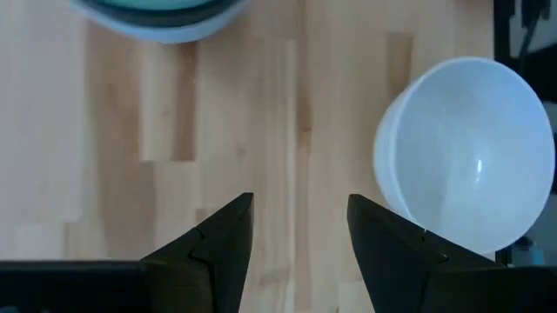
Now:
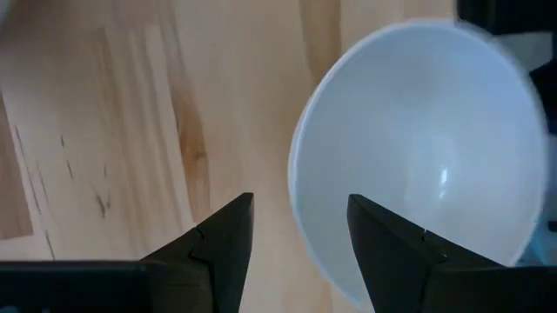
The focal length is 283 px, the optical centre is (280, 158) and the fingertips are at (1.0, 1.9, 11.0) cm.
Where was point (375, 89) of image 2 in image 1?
[437, 103]
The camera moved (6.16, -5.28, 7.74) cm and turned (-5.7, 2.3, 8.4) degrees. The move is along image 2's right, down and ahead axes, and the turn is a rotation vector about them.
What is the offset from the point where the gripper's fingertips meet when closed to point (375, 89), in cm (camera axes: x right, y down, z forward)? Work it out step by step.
Match in image 1: (437, 103)
Lens distortion: small
Corrected for the turn = (437, 103) rotated by (5.7, -2.3, -8.4) degrees = (415, 53)
Shift in x = 415 - 375 = 40 px
Pixels from centre = 415 - 280 = 135 px
Depth = (focal length * move right - pixels from centre * move ahead) / shift = (283 * 6.16 - 135 * 7.74) / 40 = (1743.28 - 1044.9) / 40 = 698.38 / 40 = 17.5 cm
Right of the camera = (x - centre x) * depth / focal length = (375 - 280) * 17.5 / 283 = 5.9 cm
Down from the camera = (y - centre y) * depth / focal length = (89 - 158) * 17.5 / 283 = -4.3 cm
From the fingertips = (right, down, depth) - fingertips = (5.9, -4.3, 17.5) - (1.0, 1.9, 11.0) = (4.9, -6.2, 6.5) cm
If I closed now, would that point be between the fingertips? no
